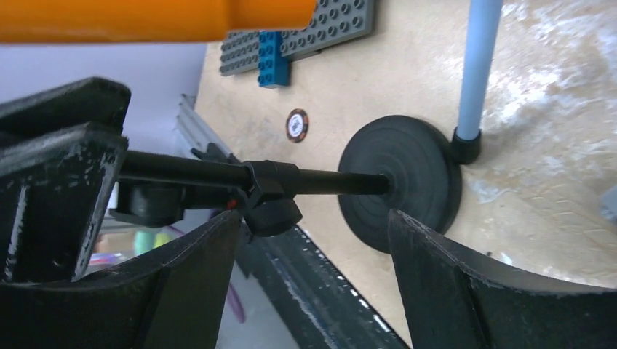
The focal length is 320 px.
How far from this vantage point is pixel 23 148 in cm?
9.6

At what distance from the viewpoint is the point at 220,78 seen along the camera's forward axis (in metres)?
0.53

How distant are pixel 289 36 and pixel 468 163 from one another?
0.795 feet

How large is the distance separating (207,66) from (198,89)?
5.4cm

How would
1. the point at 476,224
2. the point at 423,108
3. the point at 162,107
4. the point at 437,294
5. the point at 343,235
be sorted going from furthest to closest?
the point at 162,107
the point at 343,235
the point at 423,108
the point at 476,224
the point at 437,294

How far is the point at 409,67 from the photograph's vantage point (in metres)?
0.26

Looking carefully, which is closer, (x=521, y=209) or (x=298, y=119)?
(x=521, y=209)

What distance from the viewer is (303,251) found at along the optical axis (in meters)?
0.36

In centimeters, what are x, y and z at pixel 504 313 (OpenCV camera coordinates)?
(4.0, 2.9, 6.6)

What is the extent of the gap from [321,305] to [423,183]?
17.7 centimetres

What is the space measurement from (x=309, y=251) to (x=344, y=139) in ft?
0.42

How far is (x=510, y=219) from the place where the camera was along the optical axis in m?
0.20

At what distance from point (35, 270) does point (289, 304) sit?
280mm

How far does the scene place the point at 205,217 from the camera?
563mm

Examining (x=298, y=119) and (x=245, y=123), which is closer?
(x=298, y=119)

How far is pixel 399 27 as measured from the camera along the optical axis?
267 mm

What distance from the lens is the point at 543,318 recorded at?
0.06 metres

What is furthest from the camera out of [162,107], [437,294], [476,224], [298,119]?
[162,107]

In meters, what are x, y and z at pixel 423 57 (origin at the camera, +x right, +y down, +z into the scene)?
(0.087, -0.097, 0.250)

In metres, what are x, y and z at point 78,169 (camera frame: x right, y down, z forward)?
(-0.078, -0.003, 0.104)

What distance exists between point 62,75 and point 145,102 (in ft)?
0.45

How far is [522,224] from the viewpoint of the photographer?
0.647 ft

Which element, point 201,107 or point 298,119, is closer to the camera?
point 298,119
